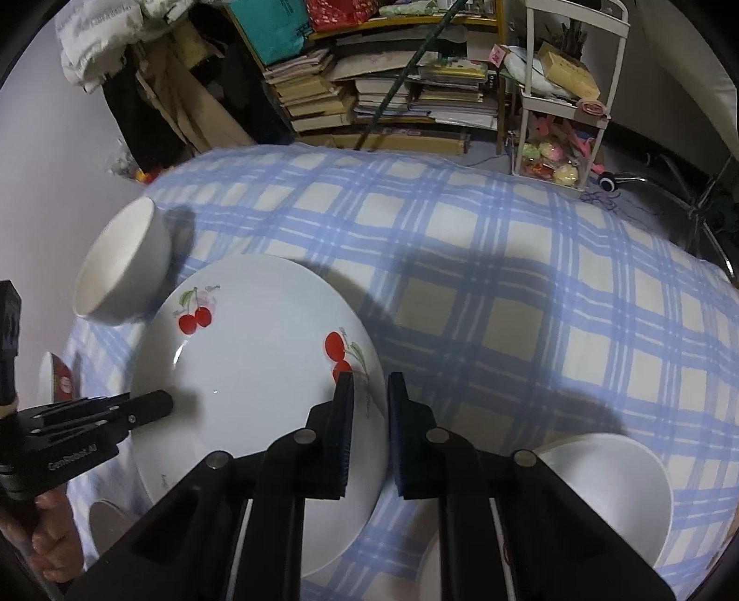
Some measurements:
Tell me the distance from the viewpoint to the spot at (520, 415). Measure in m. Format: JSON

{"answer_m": 0.121}

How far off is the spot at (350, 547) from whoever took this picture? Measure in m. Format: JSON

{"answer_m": 0.112}

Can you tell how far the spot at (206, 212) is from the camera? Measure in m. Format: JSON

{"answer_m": 0.246}

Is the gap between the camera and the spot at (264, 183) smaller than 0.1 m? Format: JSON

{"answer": false}

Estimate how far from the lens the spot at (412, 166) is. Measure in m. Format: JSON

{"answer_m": 0.215}

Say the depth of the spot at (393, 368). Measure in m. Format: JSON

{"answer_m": 0.148}

